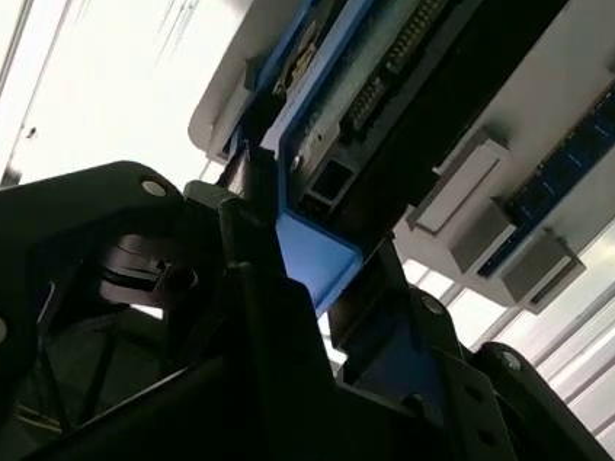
**Which of the two, pixel (457, 269) or pixel (89, 191), is further from the camera?**
pixel (457, 269)

**I need the actual distance from the disk at (413, 53) to pixel (412, 0), not the on-screen one. Answer in centimeters. Number only.**
1.2

**In this picture, how far from the camera is the disk at (413, 53) (centimeters)? Number only.**
10.7

**i need the depth for pixel (131, 342)
Answer in centimeters. Number only.**
133.6

